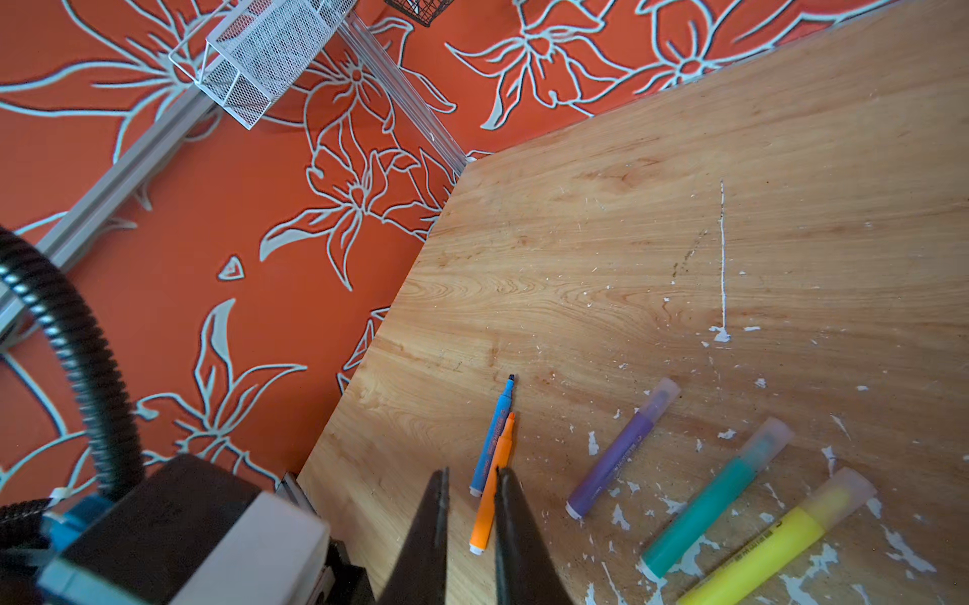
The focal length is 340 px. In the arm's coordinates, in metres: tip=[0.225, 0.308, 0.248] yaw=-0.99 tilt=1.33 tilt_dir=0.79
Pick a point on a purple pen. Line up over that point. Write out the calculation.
Purple pen: at (580, 502)
Where the gripper would land: (696, 579)
Offset right in the image ≈ -0.065 m
Offset up in the image ≈ 0.051 m
Image right, in the arm's axes = (cos(yaw), sin(yaw)) = (cos(-0.99), sin(-0.99)) = (0.549, -0.836)
Image up, in the arm's axes = (-sin(yaw), cos(yaw)) = (0.836, 0.549)
Move = offset right × image right + offset up × image up = -0.065 × (0.549, -0.836) + 0.051 × (0.836, 0.549) = (0.007, 0.082) m
New position = tip + move = (0.225, 0.308) + (0.007, 0.082) = (0.232, 0.390) m
Distance to move = √(0.007² + 0.082²) = 0.082 m
Lined up to begin with (within 0.02 m)? 0.082 ≥ 0.02, so no
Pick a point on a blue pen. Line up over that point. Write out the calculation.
Blue pen: at (502, 408)
Where the gripper would land: (696, 579)
Offset right in the image ≈ -0.132 m
Offset up in the image ≈ 0.150 m
Image right, in the arm's axes = (cos(yaw), sin(yaw)) = (cos(-0.99), sin(-0.99)) = (0.549, -0.836)
Image up, in the arm's axes = (-sin(yaw), cos(yaw)) = (0.836, 0.549)
Move = offset right × image right + offset up × image up = -0.132 × (0.549, -0.836) + 0.150 × (0.836, 0.549) = (0.053, 0.193) m
New position = tip + move = (0.225, 0.308) + (0.053, 0.193) = (0.278, 0.501) m
Distance to move = √(0.053² + 0.193²) = 0.200 m
Lined up to begin with (within 0.02 m)? 0.200 ≥ 0.02, so no
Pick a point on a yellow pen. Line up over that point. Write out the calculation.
Yellow pen: at (846, 490)
Where the gripper would land: (696, 579)
Offset right in the image ≈ 0.094 m
Offset up in the image ≈ 0.030 m
Image right, in the arm's axes = (cos(yaw), sin(yaw)) = (cos(-0.99), sin(-0.99)) = (0.549, -0.836)
Image up, in the arm's axes = (-sin(yaw), cos(yaw)) = (0.836, 0.549)
Move = offset right × image right + offset up × image up = 0.094 × (0.549, -0.836) + 0.030 × (0.836, 0.549) = (0.077, -0.062) m
New position = tip + move = (0.225, 0.308) + (0.077, -0.062) = (0.302, 0.246) m
Distance to move = √(0.077² + (-0.062)²) = 0.099 m
Lined up to begin with (within 0.02 m)? 0.099 ≥ 0.02, so no
